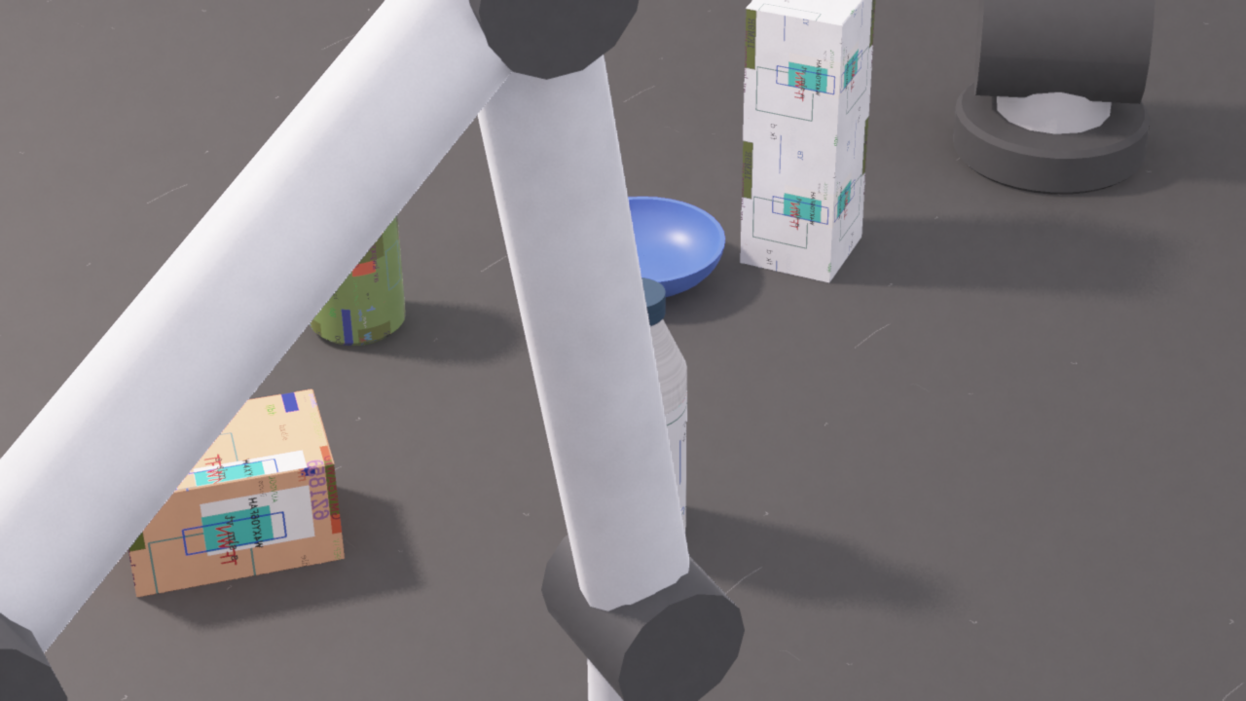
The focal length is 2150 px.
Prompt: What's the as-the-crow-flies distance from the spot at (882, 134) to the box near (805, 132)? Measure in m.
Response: 0.24

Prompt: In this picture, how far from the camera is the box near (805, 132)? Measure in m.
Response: 1.37

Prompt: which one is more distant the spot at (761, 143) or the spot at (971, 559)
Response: spot at (761, 143)

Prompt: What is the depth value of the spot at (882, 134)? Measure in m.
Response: 1.60

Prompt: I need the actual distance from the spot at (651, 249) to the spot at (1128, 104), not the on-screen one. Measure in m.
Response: 0.38

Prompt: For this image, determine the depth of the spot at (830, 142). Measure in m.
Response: 1.37

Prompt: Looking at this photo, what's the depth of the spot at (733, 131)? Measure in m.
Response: 1.60

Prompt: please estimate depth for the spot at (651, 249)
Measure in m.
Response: 1.46

